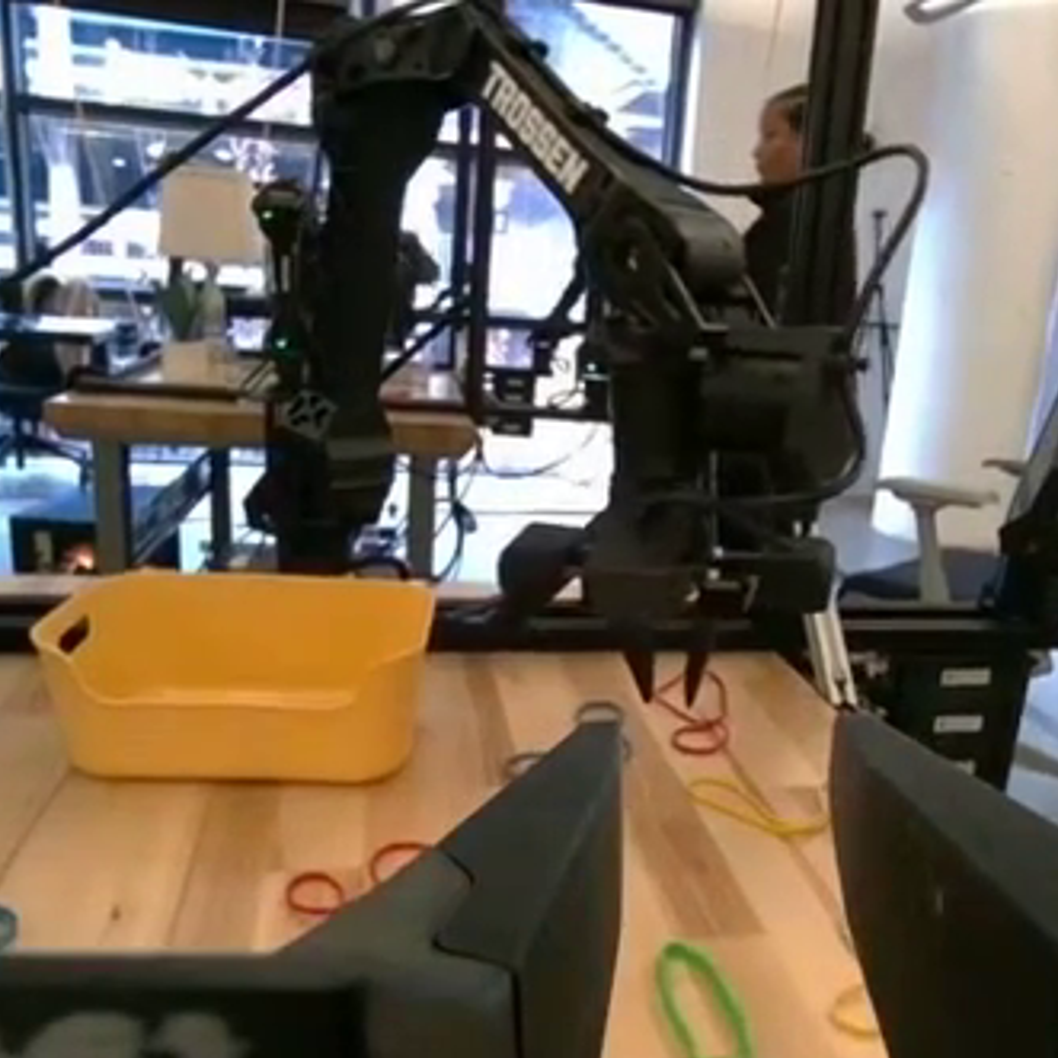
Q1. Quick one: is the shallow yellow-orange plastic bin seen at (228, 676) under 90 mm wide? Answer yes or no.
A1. No

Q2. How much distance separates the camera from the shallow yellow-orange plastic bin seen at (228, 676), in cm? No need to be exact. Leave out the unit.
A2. 67

